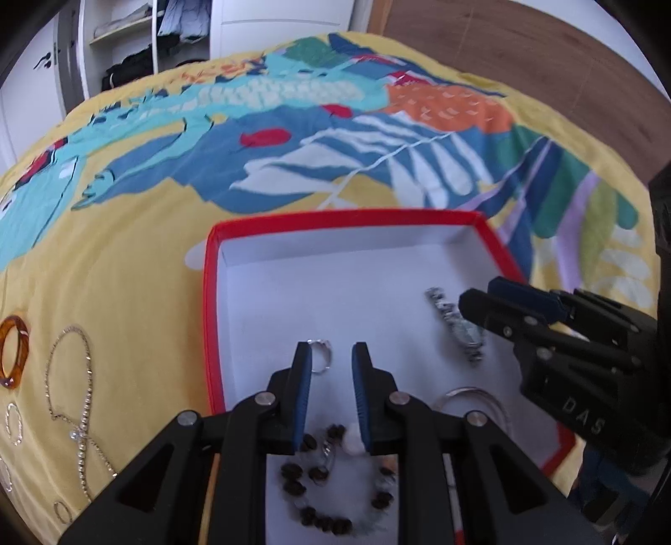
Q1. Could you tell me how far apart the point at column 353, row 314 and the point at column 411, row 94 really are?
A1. ~473mm

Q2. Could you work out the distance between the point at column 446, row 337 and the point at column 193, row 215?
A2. I get 212mm.

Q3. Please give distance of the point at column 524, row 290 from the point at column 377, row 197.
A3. 145mm

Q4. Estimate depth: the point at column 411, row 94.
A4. It's 389mm away.

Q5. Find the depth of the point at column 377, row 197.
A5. Around 218mm.

